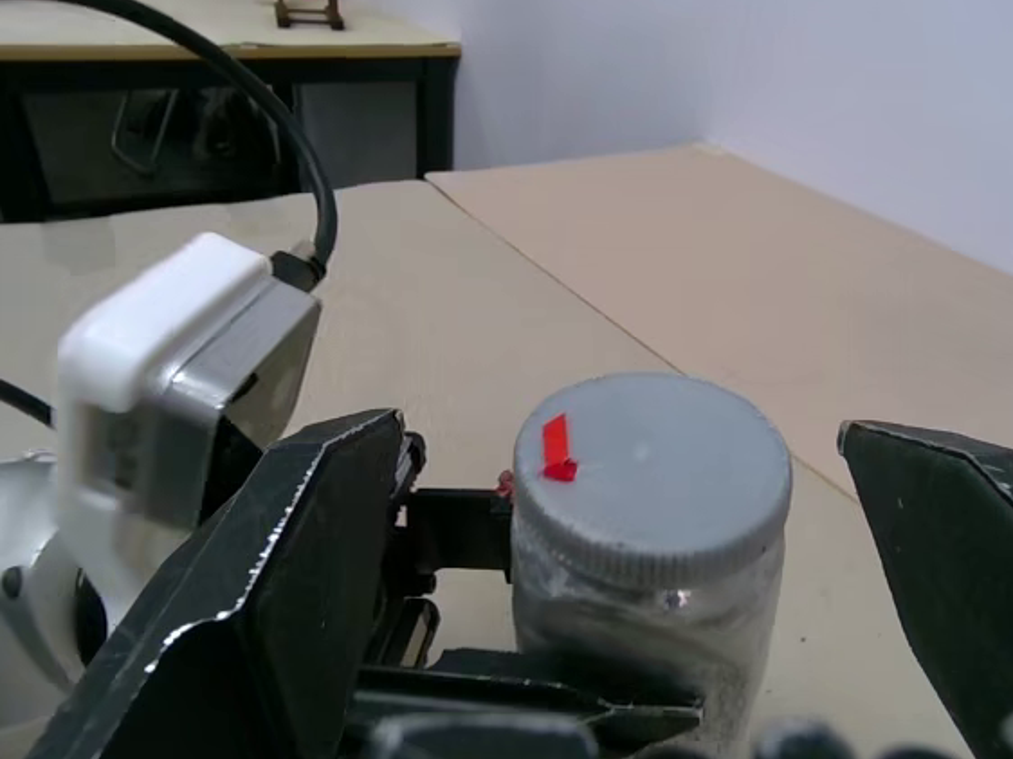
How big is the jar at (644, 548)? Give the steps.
True size ≈ 5.4 cm
Endpoints: (631, 672), (663, 374)
Size in pixels = √((663 − 631)² + (672 − 374)²) = 300 px
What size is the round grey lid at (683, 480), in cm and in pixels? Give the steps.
True size ≈ 4.6 cm
Endpoints: (516, 480), (790, 480)
Size in pixels = 790 − 516 = 274 px
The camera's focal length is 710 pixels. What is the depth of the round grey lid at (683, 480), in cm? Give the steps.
Depth = focal length × true size ÷ size in pixels = 710 × 4.6 ÷ 274 = 11.9 cm
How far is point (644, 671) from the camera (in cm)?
12.1
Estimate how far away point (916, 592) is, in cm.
8.5
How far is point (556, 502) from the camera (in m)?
0.115
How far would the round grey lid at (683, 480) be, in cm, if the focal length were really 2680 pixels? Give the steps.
Depth = focal length × true size ÷ size in pixels = 2680 × 4.6 ÷ 274 = 45.0 cm
